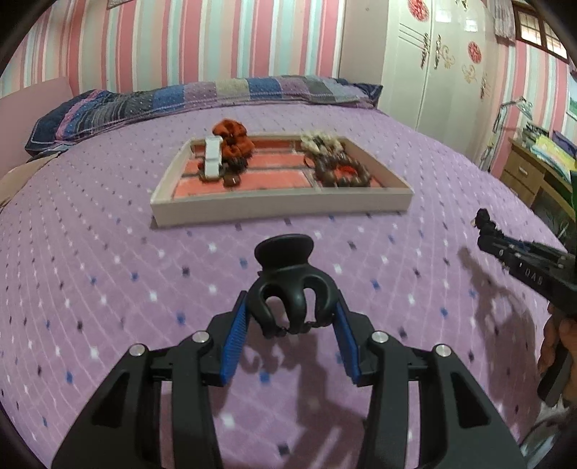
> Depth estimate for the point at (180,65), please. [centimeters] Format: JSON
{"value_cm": 110.9}
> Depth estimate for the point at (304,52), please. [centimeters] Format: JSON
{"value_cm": 128.6}
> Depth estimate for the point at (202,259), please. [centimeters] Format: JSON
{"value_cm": 18.9}
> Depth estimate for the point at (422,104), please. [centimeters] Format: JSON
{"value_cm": 118.2}
